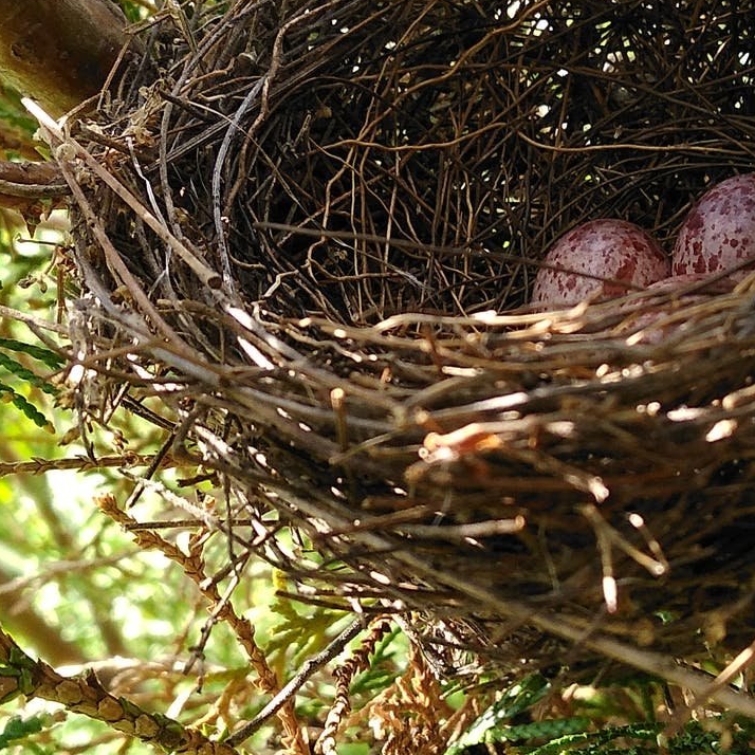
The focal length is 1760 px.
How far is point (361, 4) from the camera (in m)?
0.28
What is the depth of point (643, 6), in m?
0.28
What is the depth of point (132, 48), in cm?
26.7
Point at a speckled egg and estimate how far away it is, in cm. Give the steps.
Location: (597, 264)
Opposite edges: (532, 286), (661, 245)
Size in the image = √((661 − 532)² + (286 − 245)²) = 135 px
Physical size ≈ 2.0 cm
Depth = focal length × physical size ÷ size in the image = 1760 × 2.0 ÷ 135 = 26.1 cm
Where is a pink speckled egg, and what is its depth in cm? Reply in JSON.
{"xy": [735, 224], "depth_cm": 25.3}
